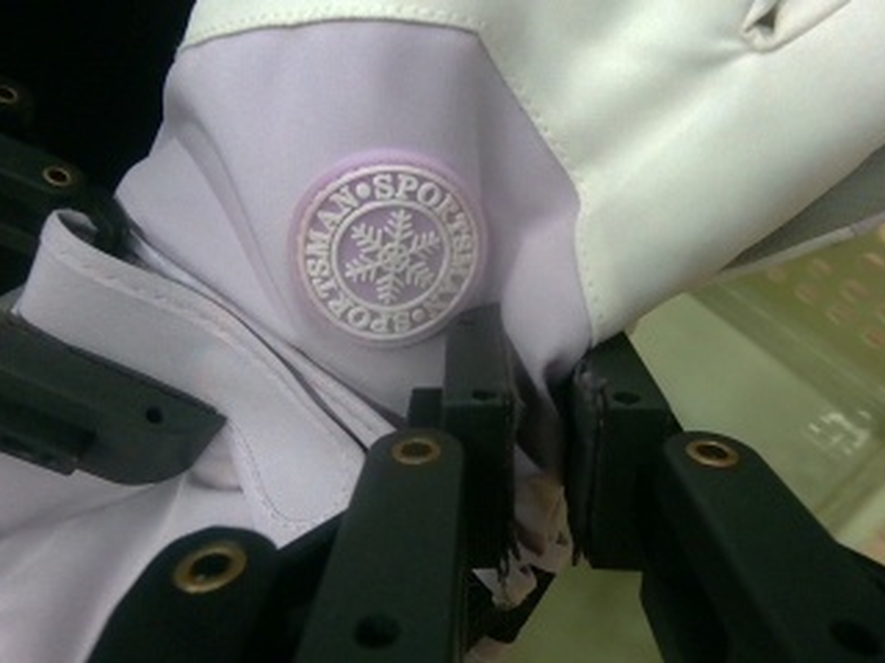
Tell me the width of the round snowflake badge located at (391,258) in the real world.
~2.6 centimeters.
